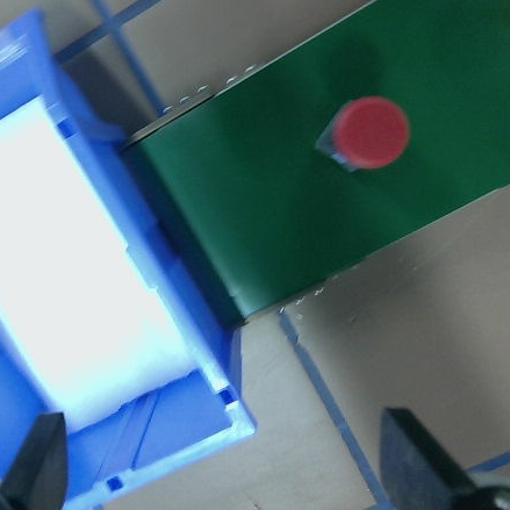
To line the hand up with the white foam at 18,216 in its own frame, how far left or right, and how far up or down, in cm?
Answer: left 14.5 / up 3.9
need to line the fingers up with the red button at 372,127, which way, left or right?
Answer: right
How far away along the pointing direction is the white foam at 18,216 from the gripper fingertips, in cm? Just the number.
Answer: 28.6
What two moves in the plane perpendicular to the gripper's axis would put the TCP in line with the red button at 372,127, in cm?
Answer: right 9.1 / up 9.9
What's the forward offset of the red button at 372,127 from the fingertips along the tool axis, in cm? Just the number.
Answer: 14.0
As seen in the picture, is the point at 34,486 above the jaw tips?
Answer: no
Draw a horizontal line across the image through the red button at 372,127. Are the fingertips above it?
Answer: no
